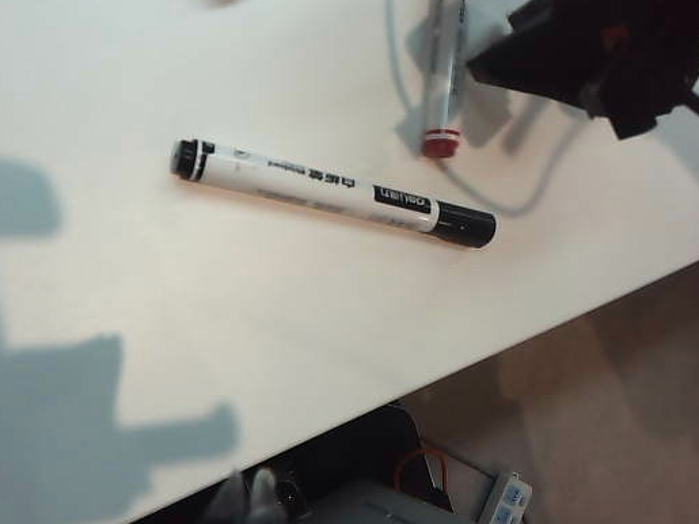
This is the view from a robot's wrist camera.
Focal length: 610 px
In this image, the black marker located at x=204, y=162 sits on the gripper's left.
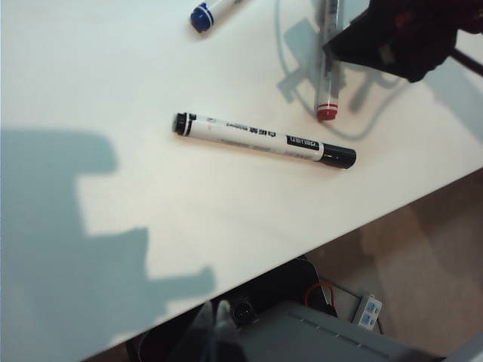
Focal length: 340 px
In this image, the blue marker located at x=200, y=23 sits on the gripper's left.
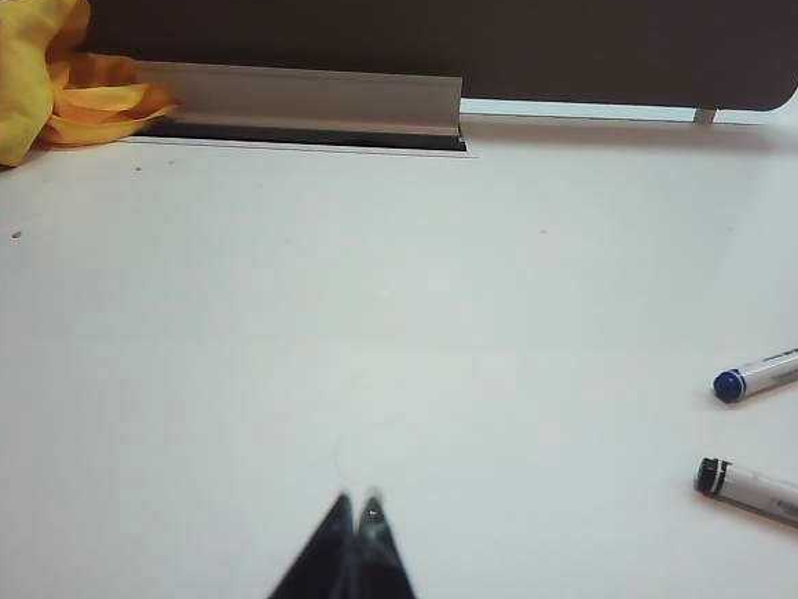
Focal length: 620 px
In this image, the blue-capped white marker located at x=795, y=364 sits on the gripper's right.
